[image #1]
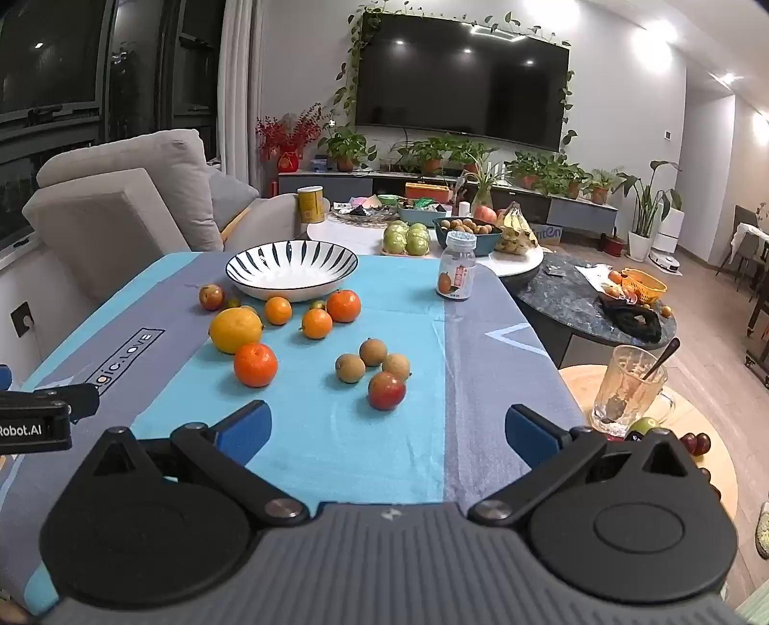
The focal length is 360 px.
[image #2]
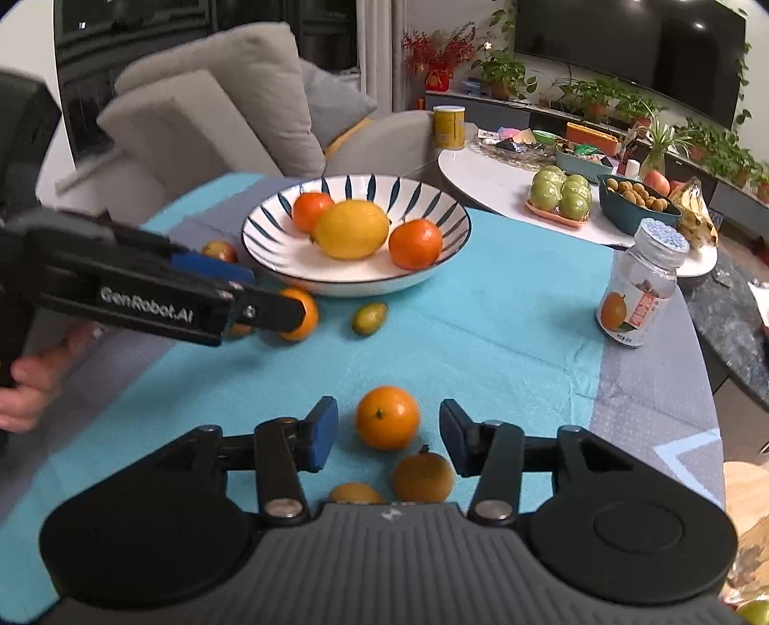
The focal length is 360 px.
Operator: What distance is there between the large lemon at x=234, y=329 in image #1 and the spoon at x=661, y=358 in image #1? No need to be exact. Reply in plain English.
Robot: In the real scene, the large lemon at x=234, y=329 in image #1 and the spoon at x=661, y=358 in image #1 are separated by 530 mm, point to point.
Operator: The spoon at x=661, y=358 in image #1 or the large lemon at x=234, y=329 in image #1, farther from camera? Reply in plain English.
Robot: Of the spoon at x=661, y=358 in image #1 and the large lemon at x=234, y=329 in image #1, the camera is farther from the spoon.
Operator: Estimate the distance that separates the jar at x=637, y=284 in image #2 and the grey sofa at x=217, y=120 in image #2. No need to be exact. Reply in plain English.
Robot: Going straight from the jar at x=637, y=284 in image #2 to the grey sofa at x=217, y=120 in image #2 covers 600 mm.
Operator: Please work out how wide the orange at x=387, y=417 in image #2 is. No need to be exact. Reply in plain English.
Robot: The width across the orange at x=387, y=417 in image #2 works out to 26 mm.
